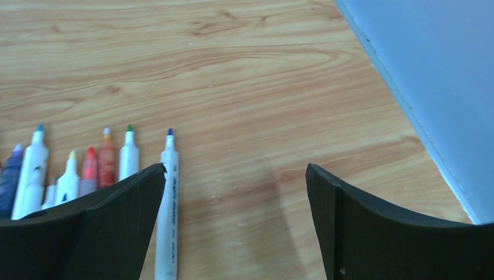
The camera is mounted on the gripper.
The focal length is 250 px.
(1) The white pen located at (129, 151) — how far ahead of the fingertips along the approach axis? (Unit: centimetres)
Solution: That'd be 2.8 centimeters.
(2) Measure the sideways offset of the white pen located at (129, 151) from the jaws. (Unit: centimetres)
Solution: Probably 7.7 centimeters left.
